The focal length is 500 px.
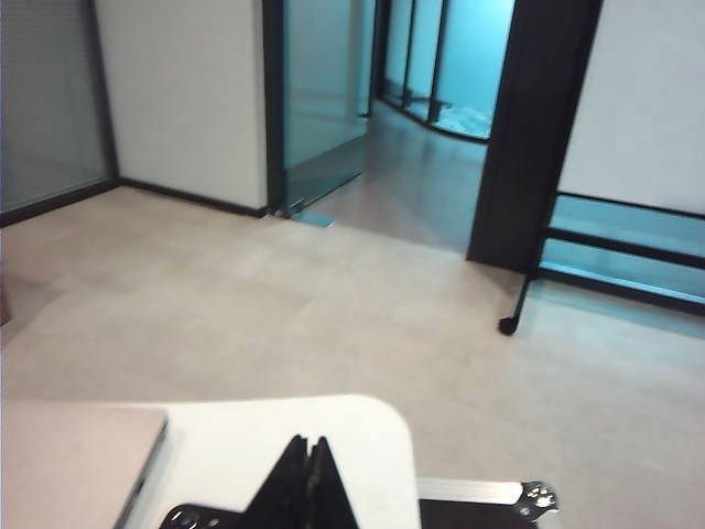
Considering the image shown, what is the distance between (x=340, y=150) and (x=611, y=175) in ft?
5.820

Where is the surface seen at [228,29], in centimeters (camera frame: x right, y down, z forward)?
(-58.7, -105.2, 226.7)

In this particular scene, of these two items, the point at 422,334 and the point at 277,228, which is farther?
the point at 277,228

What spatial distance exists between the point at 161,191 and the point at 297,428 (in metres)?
2.705

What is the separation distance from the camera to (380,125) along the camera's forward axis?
488.2cm

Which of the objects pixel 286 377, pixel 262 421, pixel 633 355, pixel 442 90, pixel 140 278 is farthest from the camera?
pixel 442 90

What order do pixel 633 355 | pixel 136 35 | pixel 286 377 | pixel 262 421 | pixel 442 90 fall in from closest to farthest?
pixel 262 421 < pixel 286 377 < pixel 633 355 < pixel 136 35 < pixel 442 90

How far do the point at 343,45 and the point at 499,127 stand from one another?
1.222 metres

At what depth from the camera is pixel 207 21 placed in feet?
7.520

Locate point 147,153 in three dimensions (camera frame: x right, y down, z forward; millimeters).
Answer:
(-1173, -604, 2784)

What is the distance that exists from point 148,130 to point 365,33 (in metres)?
1.392

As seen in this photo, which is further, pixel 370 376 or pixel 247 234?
pixel 247 234

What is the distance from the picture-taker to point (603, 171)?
66.27 inches

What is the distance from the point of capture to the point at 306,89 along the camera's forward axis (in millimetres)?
2550

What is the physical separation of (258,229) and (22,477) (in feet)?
7.157

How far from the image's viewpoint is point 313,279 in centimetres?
206.8

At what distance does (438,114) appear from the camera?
465.3 centimetres

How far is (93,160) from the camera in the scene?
2.769 m

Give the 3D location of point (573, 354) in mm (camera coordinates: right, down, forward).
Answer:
(724, 309, 1700)

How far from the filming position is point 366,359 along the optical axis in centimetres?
160.4

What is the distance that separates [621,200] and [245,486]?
1.691 meters

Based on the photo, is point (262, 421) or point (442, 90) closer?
point (262, 421)

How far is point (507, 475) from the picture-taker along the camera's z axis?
1234 mm
